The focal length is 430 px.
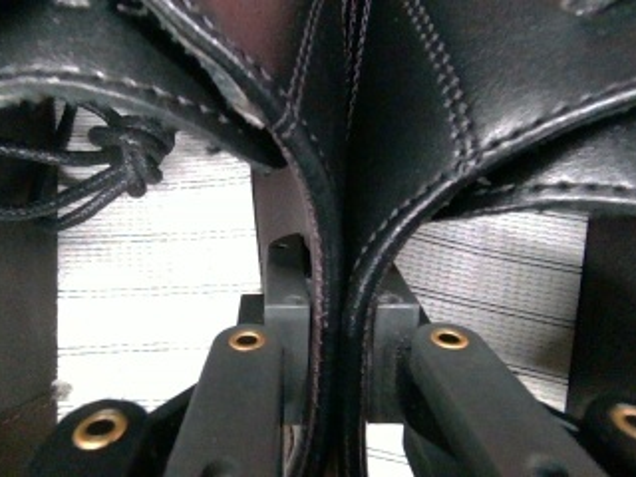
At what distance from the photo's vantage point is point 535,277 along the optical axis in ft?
0.81

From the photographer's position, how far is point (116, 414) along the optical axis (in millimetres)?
59

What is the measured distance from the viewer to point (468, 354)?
0.239 feet

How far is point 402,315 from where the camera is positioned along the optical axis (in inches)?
3.14

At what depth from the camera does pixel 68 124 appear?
219 mm

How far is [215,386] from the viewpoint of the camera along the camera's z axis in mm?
63

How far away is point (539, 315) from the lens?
9.74 inches

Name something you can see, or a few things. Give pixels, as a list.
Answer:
- knotted lace [66,169]

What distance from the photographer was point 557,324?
0.813 feet
